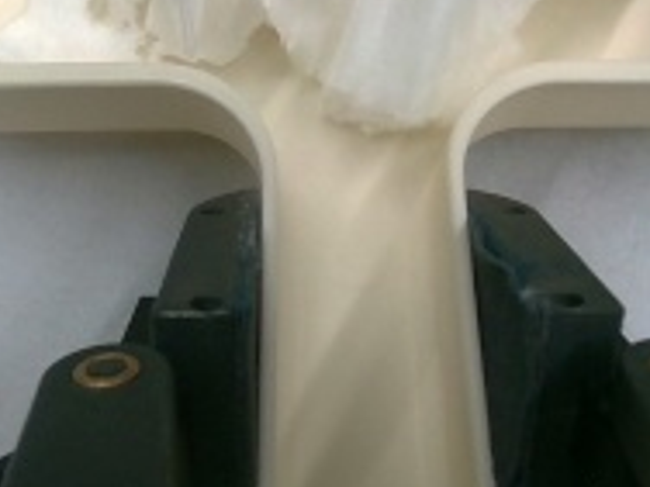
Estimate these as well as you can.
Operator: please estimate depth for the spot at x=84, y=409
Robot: The depth is 6.6 cm.
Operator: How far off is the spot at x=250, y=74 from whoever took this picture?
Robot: Roughly 11.1 cm from the viewpoint.
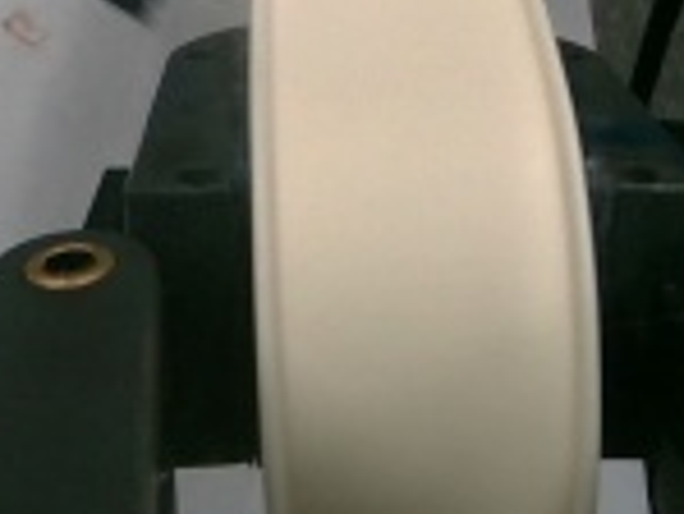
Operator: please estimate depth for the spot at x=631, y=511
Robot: The depth is 20.2 cm.
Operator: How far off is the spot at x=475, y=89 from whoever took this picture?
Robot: Roughly 8.0 cm from the viewpoint.
